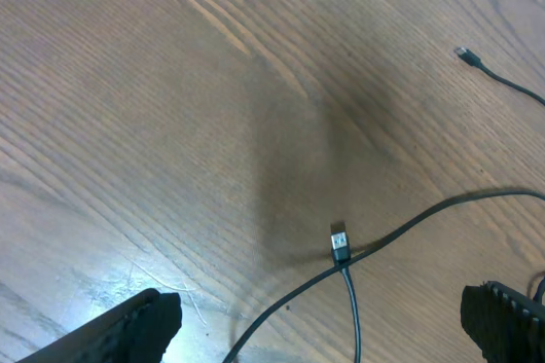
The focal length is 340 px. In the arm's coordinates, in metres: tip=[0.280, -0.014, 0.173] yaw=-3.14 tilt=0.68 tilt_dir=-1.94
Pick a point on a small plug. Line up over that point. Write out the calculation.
Small plug: pixel (467, 56)
Spot straight below the gripper: (255, 263)
Error right in the image ≈ 0.211 m
Error up in the image ≈ 0.214 m
Image right, in the arm's axes = (cos(yaw), sin(yaw)) = (cos(-3.14), sin(-3.14)) = (-1.000, -0.002)
Image up, in the arm's axes = (-sin(yaw), cos(yaw)) = (0.002, -1.000)
Move = error right × image right + error up × image up = 0.211 × (-1.000, -0.002) + 0.214 × (0.002, -1.000) = (-0.211, -0.214) m
New position = tip + move = (0.280, -0.014) + (-0.211, -0.214) = (0.069, -0.228) m
Distance to move = √((-0.211)² + (-0.214)²) = 0.301 m
Already lined up (within 0.02 m)? 0.301 ≥ 0.02, so no
